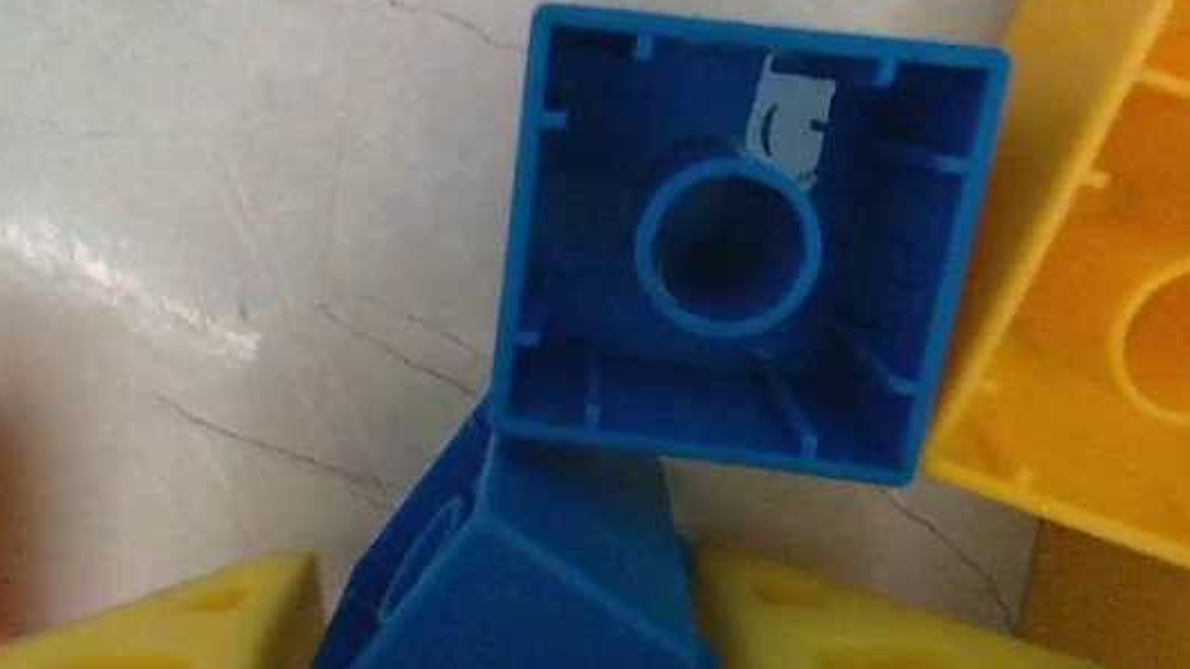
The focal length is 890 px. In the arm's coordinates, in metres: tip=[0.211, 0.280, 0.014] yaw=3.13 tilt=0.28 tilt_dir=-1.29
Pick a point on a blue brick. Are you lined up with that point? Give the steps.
Blue brick: at (742, 225)
Spot straight below the gripper: (497, 596)
Error right in the picture ≈ 0.022 m
Error up in the picture ≈ 0.040 m
Picture right, in the arm's axes = (cos(yaw), sin(yaw)) = (cos(3.13), sin(3.13)) = (-1.000, 0.012)
Picture up, in the arm's axes = (-sin(yaw), cos(yaw)) = (-0.012, -1.000)
Move = error right · picture right + error up · picture up = 0.022 · (-1.000, 0.012) + 0.040 · (-0.012, -1.000) = (-0.022, -0.040) m
Goal = tip + move = (0.211, 0.280) + (-0.022, -0.040) = (0.189, 0.240) m
Distance to move = √((-0.022)² + (-0.040)²) = 0.046 m
Lined up (within 0.02 m)? 0.046 ≥ 0.02, so no
